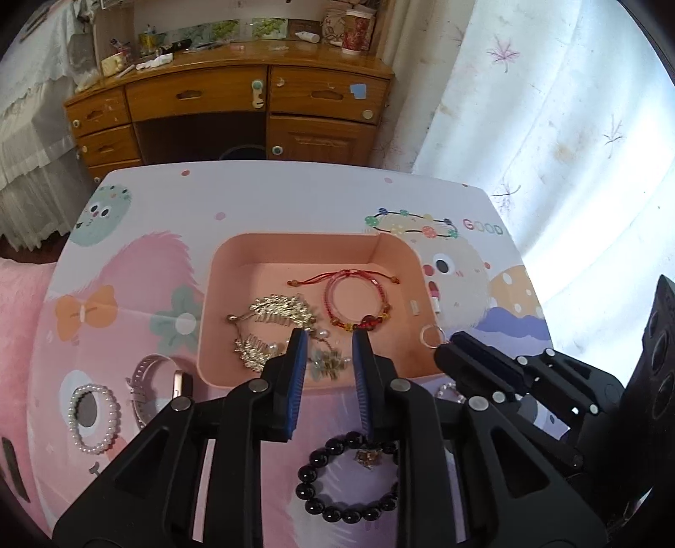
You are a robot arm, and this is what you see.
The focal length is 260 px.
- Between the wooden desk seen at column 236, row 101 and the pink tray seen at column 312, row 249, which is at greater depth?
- The wooden desk
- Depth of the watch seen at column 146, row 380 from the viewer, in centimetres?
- About 16.8 cm
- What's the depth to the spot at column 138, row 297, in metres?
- About 0.208 m
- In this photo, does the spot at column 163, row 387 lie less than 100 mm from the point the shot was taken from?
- No
